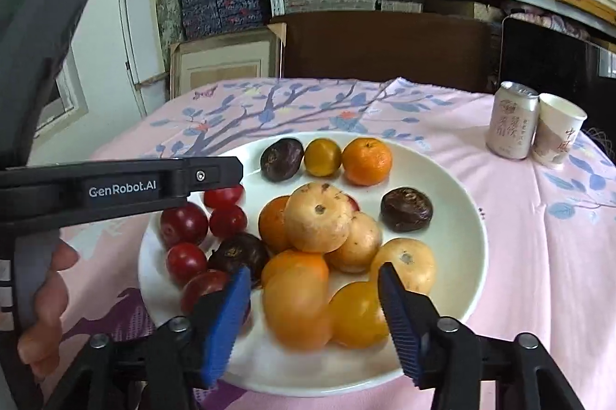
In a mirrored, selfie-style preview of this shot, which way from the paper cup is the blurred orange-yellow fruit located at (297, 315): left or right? right
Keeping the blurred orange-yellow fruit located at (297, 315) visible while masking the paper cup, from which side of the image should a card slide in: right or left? right
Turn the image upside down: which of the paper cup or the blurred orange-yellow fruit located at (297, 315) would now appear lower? the paper cup
